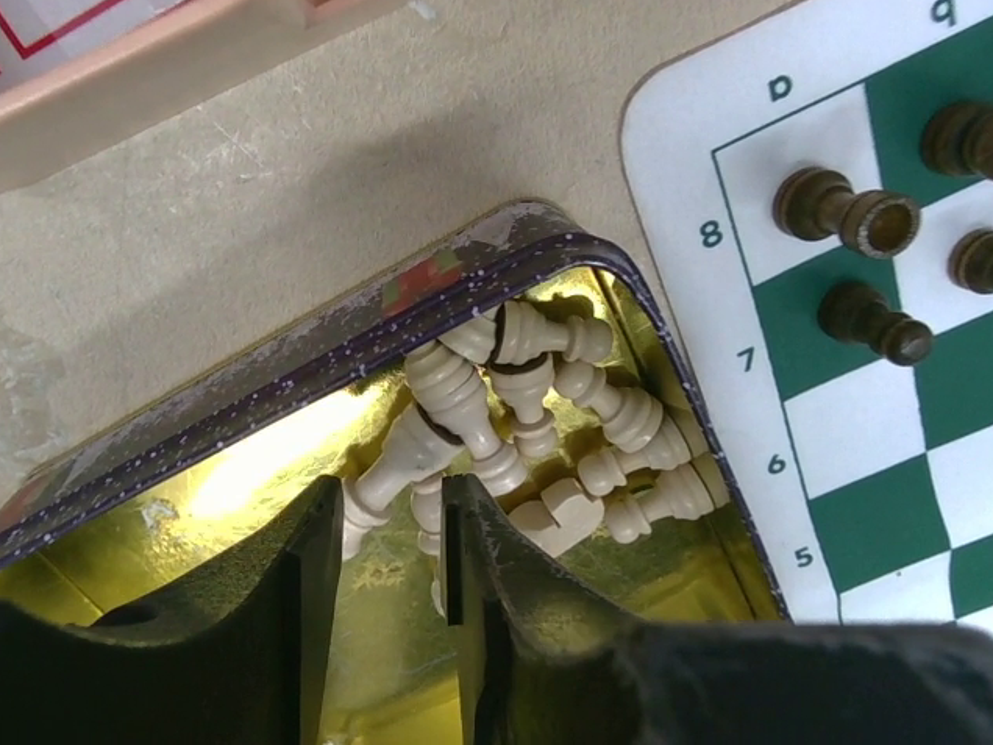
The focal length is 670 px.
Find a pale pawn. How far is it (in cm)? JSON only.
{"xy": [631, 413], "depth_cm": 16.5}
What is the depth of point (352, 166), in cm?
15.4
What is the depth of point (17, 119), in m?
0.071
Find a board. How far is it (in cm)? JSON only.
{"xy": [911, 467], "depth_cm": 19.7}
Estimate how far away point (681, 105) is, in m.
0.152
